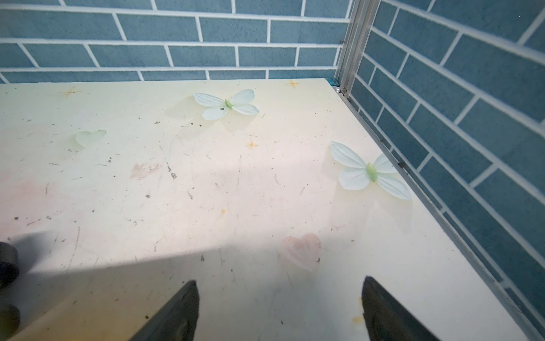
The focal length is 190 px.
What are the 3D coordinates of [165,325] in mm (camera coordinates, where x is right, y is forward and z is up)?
(-39, 67, -49)

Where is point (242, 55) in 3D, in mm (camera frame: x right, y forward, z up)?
(-66, 373, 220)

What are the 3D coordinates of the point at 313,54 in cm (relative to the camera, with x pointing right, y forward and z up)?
(7.7, 39.7, 23.7)

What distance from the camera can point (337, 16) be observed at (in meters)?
0.358

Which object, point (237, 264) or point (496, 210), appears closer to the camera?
point (237, 264)

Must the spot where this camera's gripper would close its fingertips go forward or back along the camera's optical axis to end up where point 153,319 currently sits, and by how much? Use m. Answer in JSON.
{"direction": "back", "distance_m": 0.025}

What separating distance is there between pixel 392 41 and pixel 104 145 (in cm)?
45.1

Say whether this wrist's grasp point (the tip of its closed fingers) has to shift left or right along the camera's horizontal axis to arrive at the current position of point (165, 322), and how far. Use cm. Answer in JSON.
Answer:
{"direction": "left", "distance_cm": 3.9}

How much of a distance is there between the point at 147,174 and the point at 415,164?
37.3 centimetres

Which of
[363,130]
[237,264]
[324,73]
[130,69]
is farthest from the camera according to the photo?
[324,73]

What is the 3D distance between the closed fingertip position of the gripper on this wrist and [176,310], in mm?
43

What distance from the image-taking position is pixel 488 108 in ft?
0.677

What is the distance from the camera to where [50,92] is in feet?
1.001

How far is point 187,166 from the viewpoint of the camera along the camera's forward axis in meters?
0.231

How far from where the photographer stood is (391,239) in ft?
0.630

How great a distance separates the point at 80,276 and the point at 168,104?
243 mm

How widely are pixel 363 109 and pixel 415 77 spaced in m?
0.114

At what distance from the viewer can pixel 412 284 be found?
0.544 feet

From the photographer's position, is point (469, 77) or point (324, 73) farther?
point (324, 73)

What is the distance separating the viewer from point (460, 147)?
237 millimetres

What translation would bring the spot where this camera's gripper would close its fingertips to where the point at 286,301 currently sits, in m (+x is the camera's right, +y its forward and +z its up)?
(0.009, 0.056, -0.041)

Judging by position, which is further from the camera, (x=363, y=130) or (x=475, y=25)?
(x=363, y=130)

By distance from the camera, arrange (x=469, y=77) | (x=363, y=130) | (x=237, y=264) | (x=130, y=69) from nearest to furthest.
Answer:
(x=237, y=264)
(x=469, y=77)
(x=363, y=130)
(x=130, y=69)

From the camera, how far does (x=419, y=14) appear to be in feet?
0.896

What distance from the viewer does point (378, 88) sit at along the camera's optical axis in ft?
1.159

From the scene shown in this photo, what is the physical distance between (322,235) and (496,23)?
0.268 m

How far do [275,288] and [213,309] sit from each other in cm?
4.9
